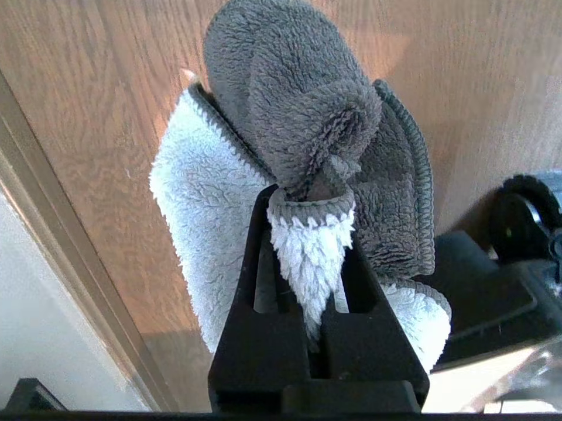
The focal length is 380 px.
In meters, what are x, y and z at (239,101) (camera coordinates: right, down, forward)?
(-0.013, -0.035, 0.123)

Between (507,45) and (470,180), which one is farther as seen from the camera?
(470,180)

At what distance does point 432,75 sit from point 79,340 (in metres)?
0.559

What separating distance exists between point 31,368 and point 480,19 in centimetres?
60.6

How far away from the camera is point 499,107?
0.452 m

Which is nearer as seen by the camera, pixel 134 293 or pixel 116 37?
pixel 116 37

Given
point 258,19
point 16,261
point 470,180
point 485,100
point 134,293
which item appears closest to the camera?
point 258,19

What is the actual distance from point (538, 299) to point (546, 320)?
1.9 cm

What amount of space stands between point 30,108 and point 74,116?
0.043 m

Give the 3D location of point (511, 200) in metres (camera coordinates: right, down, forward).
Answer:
(0.284, -0.012, 0.482)

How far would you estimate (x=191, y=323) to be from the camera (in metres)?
0.677

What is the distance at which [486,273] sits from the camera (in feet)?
1.298

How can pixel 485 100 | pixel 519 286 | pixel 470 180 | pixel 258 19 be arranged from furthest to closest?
pixel 470 180 > pixel 485 100 > pixel 519 286 > pixel 258 19

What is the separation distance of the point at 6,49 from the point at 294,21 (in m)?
0.379

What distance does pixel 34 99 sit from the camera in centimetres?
39.2

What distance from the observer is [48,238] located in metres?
0.438

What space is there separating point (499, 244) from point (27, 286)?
0.580 metres

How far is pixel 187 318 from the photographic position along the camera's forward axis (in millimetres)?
667

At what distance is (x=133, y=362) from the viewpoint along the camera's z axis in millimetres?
665

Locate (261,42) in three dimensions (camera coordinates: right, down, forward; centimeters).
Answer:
(-0.6, -4.8, 11.1)

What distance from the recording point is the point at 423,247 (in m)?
0.136

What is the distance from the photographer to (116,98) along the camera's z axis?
40.3cm

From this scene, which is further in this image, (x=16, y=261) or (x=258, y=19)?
(x=16, y=261)
